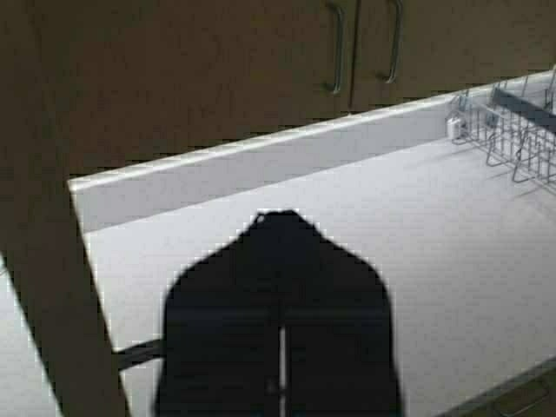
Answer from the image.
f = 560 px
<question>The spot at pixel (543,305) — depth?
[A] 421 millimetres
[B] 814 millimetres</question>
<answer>[B]</answer>
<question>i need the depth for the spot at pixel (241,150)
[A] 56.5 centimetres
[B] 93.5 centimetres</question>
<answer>[B]</answer>
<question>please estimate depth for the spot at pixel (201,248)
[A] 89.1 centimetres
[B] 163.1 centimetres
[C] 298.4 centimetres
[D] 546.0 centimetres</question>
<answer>[A]</answer>
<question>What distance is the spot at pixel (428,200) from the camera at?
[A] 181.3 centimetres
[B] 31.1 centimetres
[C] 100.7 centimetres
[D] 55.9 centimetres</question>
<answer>[C]</answer>
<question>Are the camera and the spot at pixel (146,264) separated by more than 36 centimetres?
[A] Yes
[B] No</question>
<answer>[A]</answer>
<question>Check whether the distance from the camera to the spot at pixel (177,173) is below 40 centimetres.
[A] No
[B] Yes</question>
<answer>[A]</answer>
